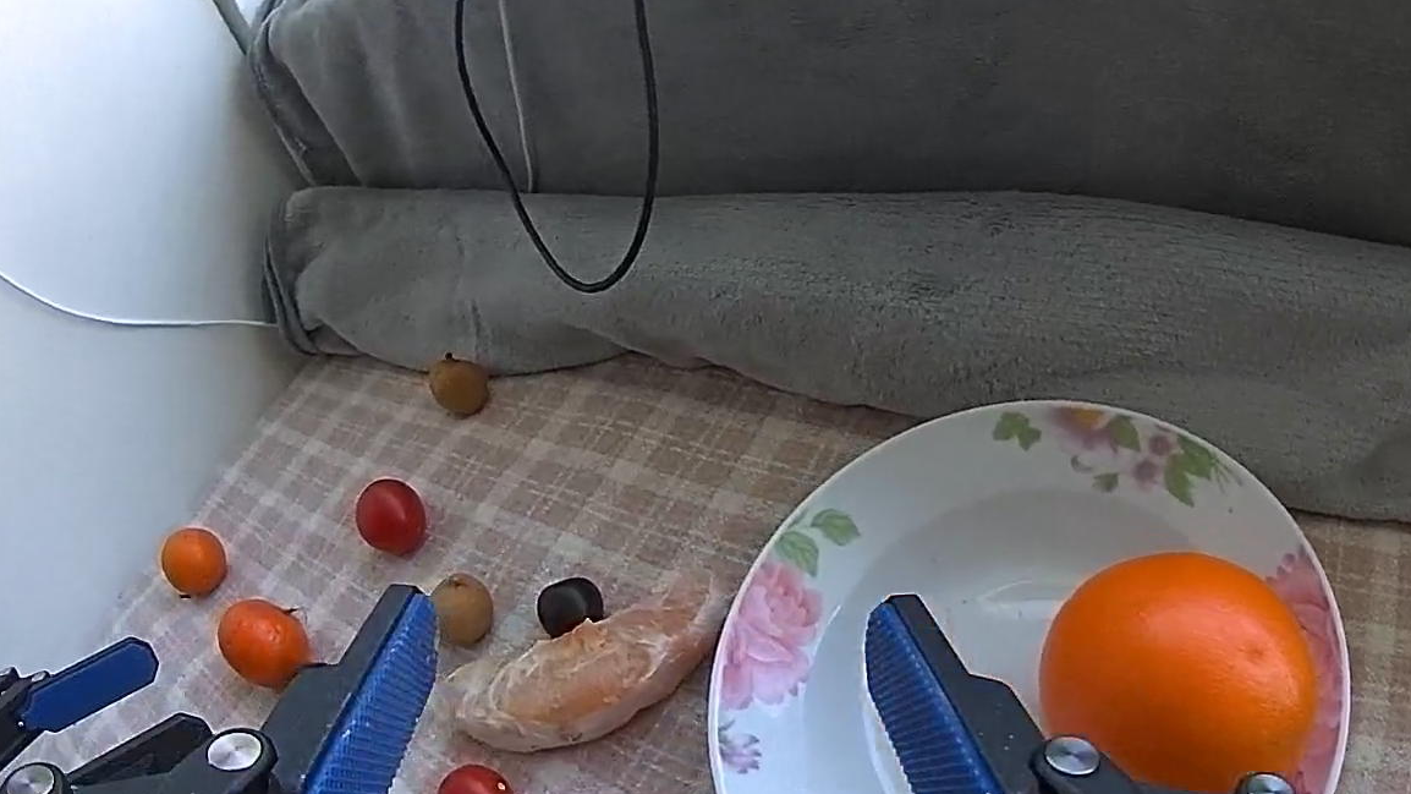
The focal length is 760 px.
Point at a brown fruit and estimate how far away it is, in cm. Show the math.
Position in the image: (460, 604)
Opposite edges: (454, 573), (474, 644)
Span in pixels = sqrt((474 - 454)^2 + (644 - 573)^2) = 74 px
Actual span ≈ 2.7 cm
Depth = focal length * actual span / span in pixels = 760 * 2.7 / 74 = 27.7 cm
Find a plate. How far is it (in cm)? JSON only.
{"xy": [983, 510], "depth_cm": 21.6}
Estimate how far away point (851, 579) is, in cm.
21.5
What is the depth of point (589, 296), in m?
0.309
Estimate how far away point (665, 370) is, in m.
0.338
